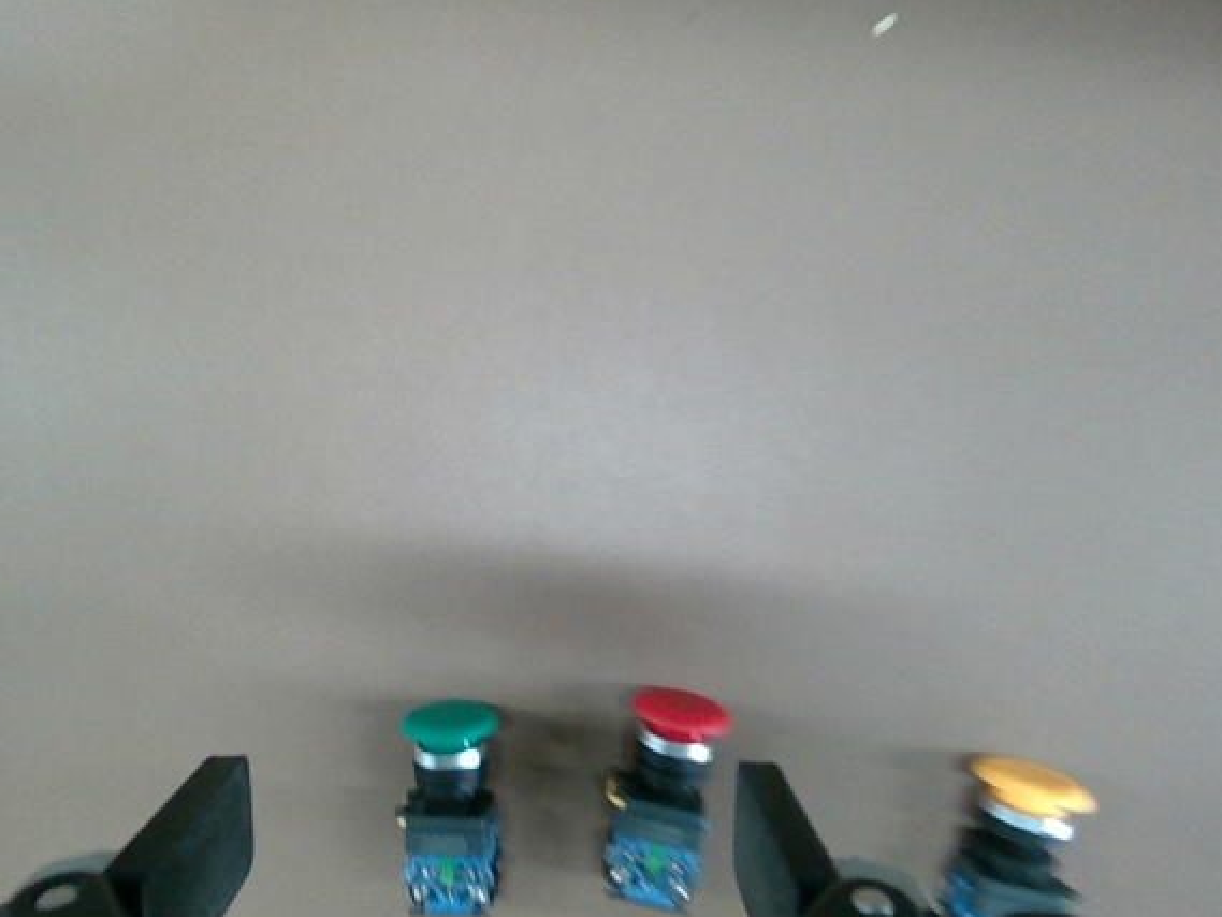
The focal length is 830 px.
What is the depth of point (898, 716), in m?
0.338
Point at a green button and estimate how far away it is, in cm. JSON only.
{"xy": [452, 799], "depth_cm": 32.8}
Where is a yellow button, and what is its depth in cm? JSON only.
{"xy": [1021, 834], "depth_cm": 31.5}
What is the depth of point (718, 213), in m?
0.347
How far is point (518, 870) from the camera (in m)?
0.350
